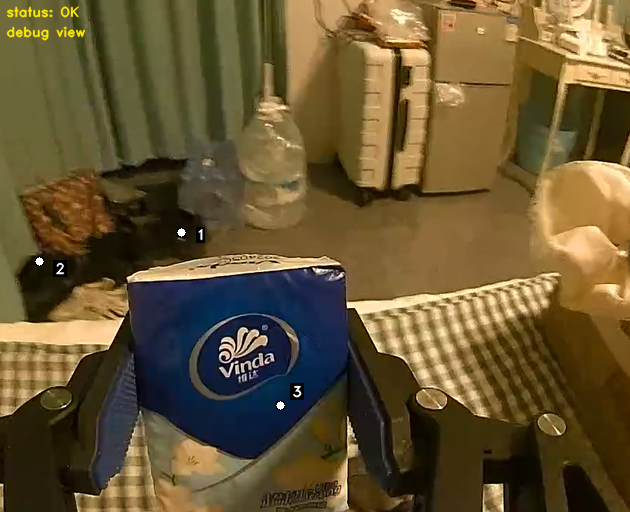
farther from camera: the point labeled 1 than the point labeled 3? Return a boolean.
True
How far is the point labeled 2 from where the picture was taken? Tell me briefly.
The point labeled 2 sits about 1.224 meters away.
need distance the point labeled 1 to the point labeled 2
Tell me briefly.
~0.515 meters
